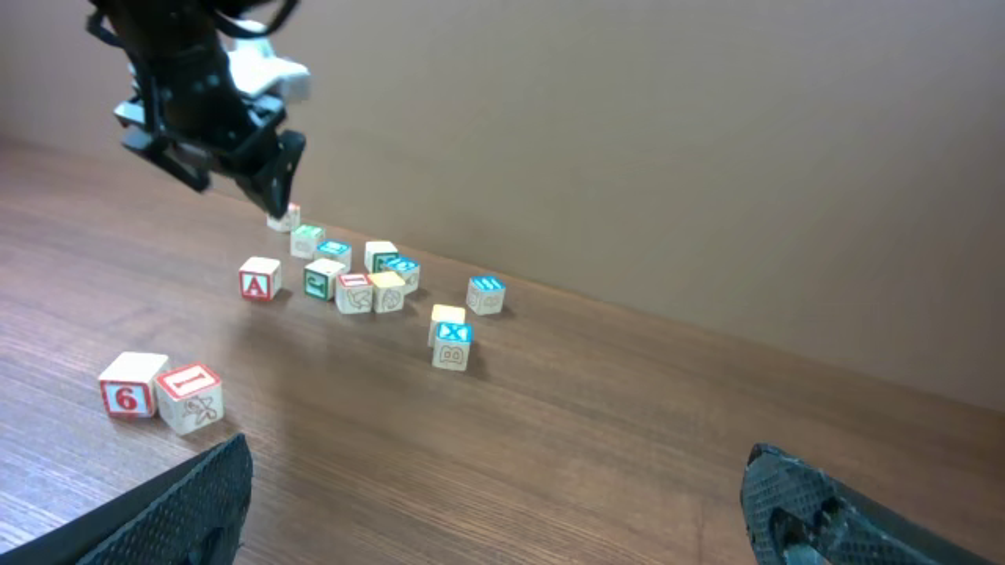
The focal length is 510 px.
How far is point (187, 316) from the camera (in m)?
0.448
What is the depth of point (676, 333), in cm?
58.9
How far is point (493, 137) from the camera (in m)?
0.605
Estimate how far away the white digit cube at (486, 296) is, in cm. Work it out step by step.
Physical size: about 4.2 cm
Edge pixels: (486, 275), (486, 314)
Size in pixels = 314 - 275 = 39 px
Depth = focal length * physical size / size in pixels = 510 * 4.2 / 39 = 54.9 cm
